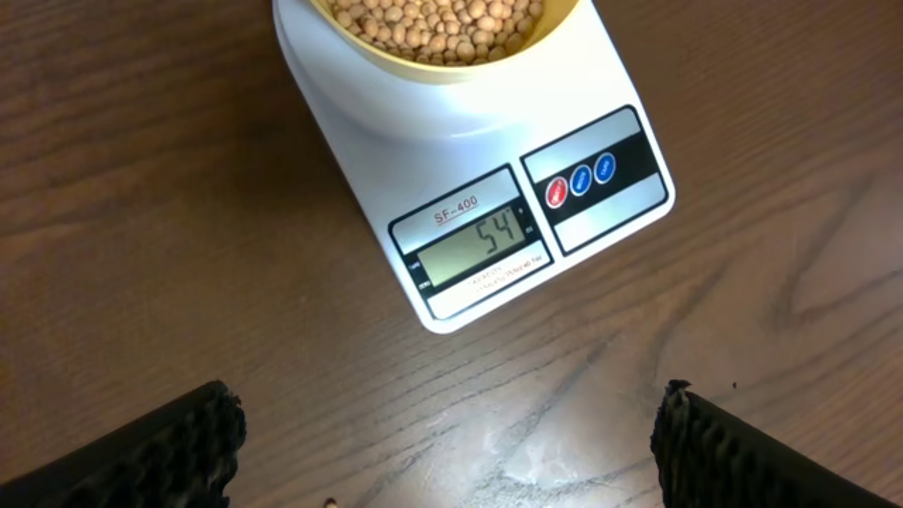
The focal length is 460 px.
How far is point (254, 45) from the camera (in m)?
0.232
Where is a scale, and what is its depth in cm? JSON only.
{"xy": [505, 171], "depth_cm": 22.5}
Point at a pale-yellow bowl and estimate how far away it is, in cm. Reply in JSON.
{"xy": [433, 75], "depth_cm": 18.5}
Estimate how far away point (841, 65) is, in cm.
27.8
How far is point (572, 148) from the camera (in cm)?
23.1
